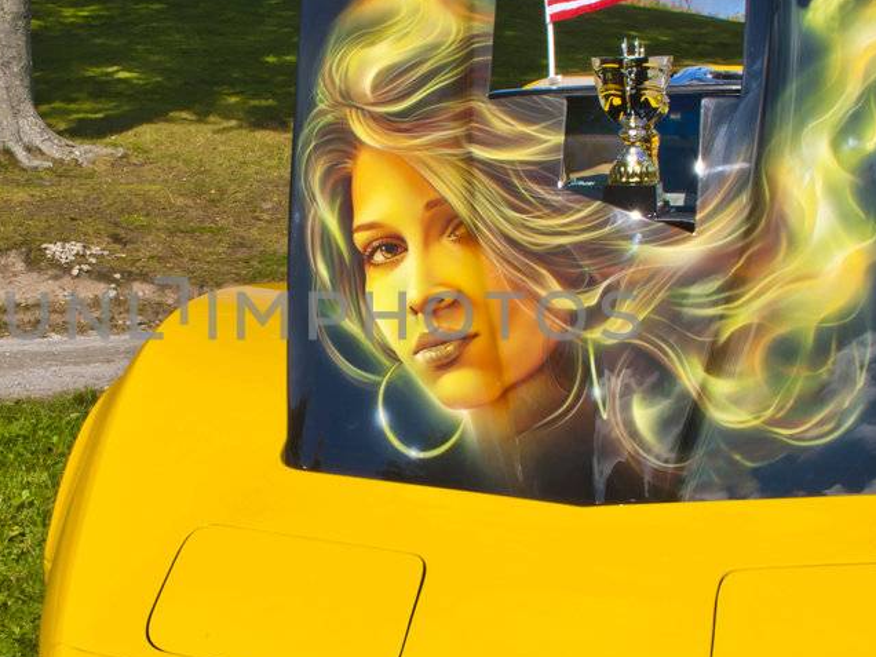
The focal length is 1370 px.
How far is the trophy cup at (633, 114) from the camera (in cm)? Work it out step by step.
Endpoints: (631, 35), (631, 211)
Actual span ≈ 36.0 cm
Span in the image = 211 - 35 = 176 px
Distance = focal length * actual span / span in the image = 1370 * 36.0 / 176 = 280.2 cm
